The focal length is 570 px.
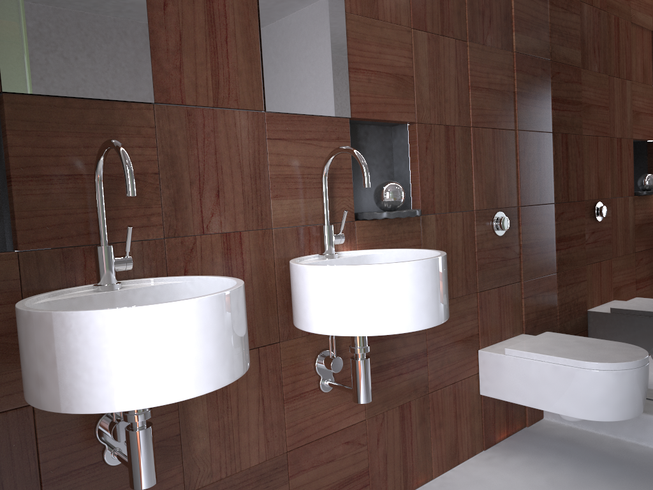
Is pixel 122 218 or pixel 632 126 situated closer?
pixel 122 218

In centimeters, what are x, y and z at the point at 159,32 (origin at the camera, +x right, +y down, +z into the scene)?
(-39, -50, 133)

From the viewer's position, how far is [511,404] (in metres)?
2.36

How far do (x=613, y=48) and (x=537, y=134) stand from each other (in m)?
0.44

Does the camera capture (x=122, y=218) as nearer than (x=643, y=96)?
Yes

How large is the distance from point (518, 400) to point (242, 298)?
1.41 m

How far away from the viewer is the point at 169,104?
136 cm

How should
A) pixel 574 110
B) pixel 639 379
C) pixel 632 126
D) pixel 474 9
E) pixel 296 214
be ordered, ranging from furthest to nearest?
pixel 574 110
pixel 632 126
pixel 474 9
pixel 639 379
pixel 296 214

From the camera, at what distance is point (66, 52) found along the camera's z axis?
1.20 meters

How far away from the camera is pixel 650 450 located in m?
2.17

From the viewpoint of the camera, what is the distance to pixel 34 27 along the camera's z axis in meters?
1.15

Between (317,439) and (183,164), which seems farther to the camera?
(317,439)

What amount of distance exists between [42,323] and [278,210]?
0.76 m

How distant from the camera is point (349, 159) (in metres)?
1.74

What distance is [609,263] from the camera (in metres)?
2.40

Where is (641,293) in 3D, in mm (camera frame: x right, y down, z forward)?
(1293, 197, 2319)

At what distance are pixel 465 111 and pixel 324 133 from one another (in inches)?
28.1

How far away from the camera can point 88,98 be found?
1.23 metres

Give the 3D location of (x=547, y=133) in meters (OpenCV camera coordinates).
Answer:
(0.98, -0.50, 2.51)

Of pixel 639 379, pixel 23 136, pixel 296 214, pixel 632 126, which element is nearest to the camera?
pixel 23 136

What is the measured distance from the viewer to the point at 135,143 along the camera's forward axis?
1.30m

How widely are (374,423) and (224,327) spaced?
3.27 ft

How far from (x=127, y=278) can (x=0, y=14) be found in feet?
1.93
